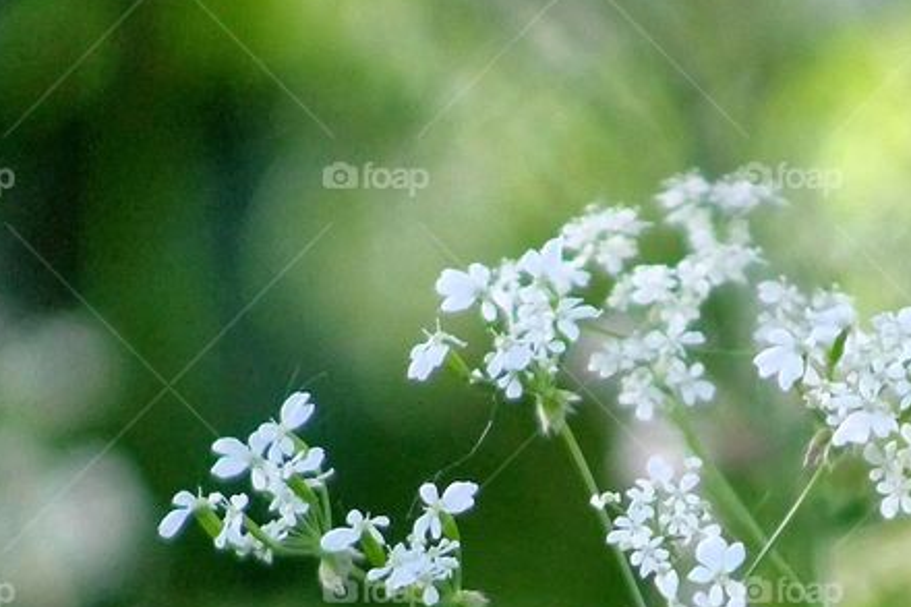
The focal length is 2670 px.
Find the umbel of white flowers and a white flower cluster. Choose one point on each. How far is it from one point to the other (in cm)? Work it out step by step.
Umbel of white flowers: at (665, 512), depth ~ 15.4 cm
White flower cluster: at (634, 293), depth ~ 16.1 cm
Difference across the image ~ 1.4 cm
Depth difference = 16.1 - 15.4 = 0.7 cm
Straight-line distance = sqrt(difference across the image**2 + depth difference**2) = sqrt(1.4**2 + 0.7**2) = 1.6 cm
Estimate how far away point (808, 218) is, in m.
0.217
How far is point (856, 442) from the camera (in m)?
0.151
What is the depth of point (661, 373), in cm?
16.2
